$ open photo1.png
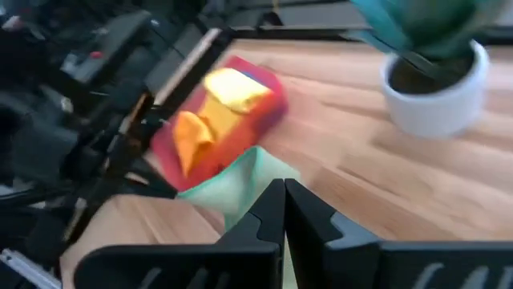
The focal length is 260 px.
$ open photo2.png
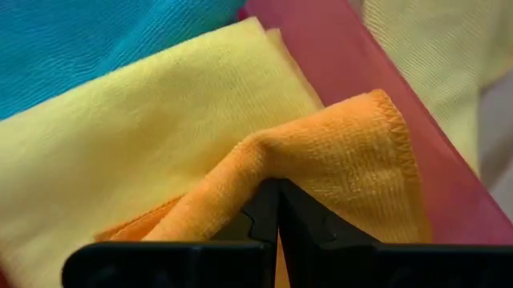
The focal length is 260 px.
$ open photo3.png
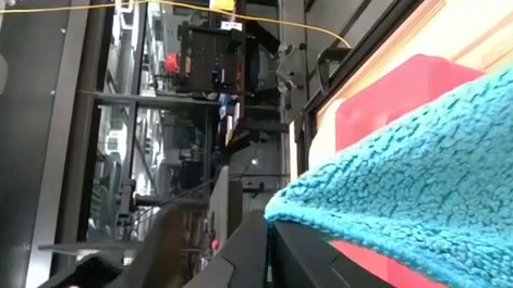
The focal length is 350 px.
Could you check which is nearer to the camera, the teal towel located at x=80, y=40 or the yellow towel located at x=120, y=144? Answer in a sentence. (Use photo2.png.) I'd say the yellow towel.
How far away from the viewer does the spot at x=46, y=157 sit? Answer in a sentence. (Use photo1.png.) I'd say 23.6cm.
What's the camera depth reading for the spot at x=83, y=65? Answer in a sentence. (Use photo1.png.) That's 97.9cm.
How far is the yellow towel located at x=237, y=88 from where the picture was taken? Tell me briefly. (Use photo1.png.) Estimated at 45.6cm.
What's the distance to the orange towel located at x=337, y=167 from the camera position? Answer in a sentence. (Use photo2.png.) The depth is 9.9cm.
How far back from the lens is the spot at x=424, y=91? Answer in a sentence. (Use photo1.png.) I'd estimate 27.1cm.
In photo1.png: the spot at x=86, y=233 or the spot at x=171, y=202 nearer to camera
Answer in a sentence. The nearer one is the spot at x=171, y=202.
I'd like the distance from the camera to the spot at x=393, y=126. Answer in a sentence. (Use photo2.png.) The depth is 9.6cm.
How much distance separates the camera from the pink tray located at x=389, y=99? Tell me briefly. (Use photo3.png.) 36.2cm or so.
